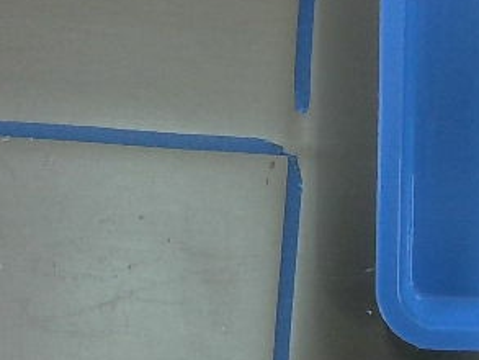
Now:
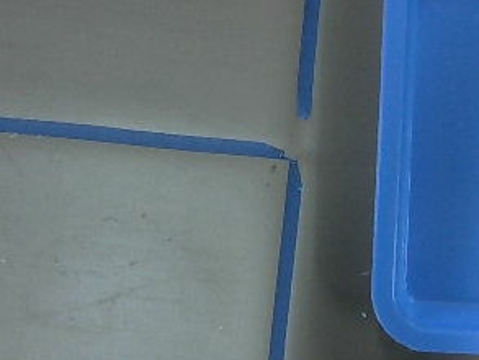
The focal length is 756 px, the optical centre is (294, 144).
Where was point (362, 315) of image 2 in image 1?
[368, 312]
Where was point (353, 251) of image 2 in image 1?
[357, 247]
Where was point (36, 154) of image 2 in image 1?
[30, 157]
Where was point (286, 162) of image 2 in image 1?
[285, 158]
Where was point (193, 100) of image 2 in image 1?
[188, 97]
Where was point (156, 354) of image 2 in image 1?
[158, 357]
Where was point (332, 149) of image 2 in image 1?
[332, 143]
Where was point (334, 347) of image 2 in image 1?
[340, 346]
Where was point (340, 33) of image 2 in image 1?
[337, 22]
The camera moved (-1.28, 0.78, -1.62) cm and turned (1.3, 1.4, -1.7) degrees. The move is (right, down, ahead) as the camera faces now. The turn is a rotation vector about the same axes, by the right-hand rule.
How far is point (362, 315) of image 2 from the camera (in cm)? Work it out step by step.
Match in image 1: (368, 312)
Lens distortion: small
With the camera's turn undone = (368, 312) rotated by (-1.3, -1.4, 1.7) degrees = (344, 332)
Disparity in x = 344 - 362 = -18 px
Pixels from centre = 344 - 294 = 50 px
Depth = (focal length · move right - pixels from centre · move ahead) / disparity = (756 · (-1.28) - 50 · (-1.62)) / (-18) = (-967.68 - (-81)) / (-18) = -886.68 / (-18) = 49.3 cm
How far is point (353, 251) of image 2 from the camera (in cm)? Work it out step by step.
Match in image 1: (357, 247)
Lens distortion: small
With the camera's turn undone = (357, 247) rotated by (-1.3, -1.4, 1.7) degrees = (335, 266)
Disparity in x = 335 - 353 = -18 px
Pixels from centre = 335 - 294 = 41 px
Depth = (focal length · move right - pixels from centre · move ahead) / disparity = (756 · (-1.28) - 41 · (-1.62)) / (-18) = (-967.68 - (-66.42)) / (-18) = -901.26 / (-18) = 50.1 cm
